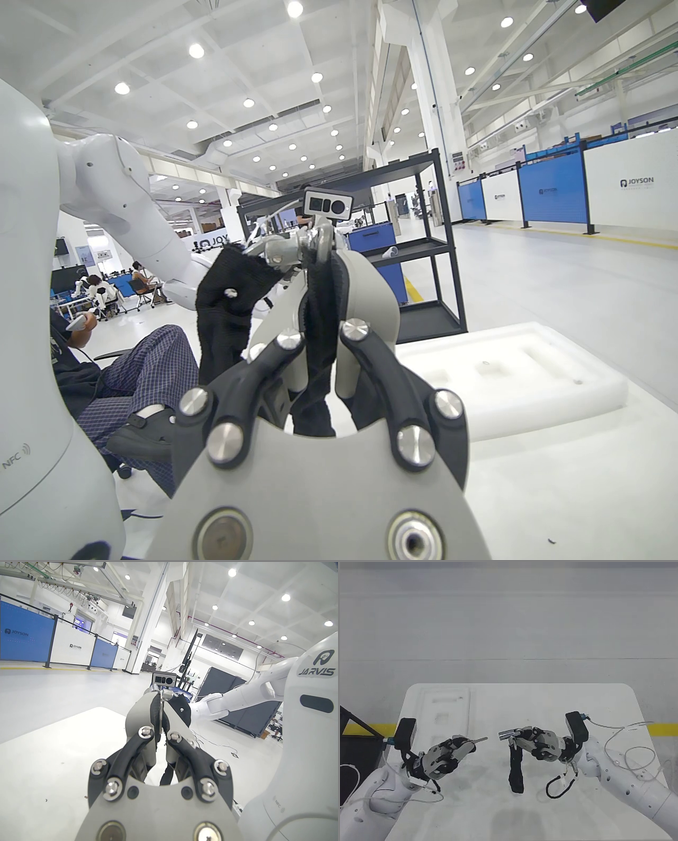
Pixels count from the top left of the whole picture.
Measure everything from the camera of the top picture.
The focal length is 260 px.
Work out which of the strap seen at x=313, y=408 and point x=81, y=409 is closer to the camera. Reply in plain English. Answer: Of the strap seen at x=313, y=408 and point x=81, y=409, the camera is closer to the strap seen at x=313, y=408.
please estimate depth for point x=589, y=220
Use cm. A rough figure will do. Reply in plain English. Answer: The depth of point x=589, y=220 is 282 centimeters.
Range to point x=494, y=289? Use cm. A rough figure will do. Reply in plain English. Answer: The distance between the lens and point x=494, y=289 is 219 centimeters.
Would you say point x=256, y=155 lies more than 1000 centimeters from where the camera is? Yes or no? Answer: No
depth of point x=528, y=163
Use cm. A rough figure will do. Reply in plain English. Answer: In this image, the depth of point x=528, y=163 is roughly 357 centimeters.
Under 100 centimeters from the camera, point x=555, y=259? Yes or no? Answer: No
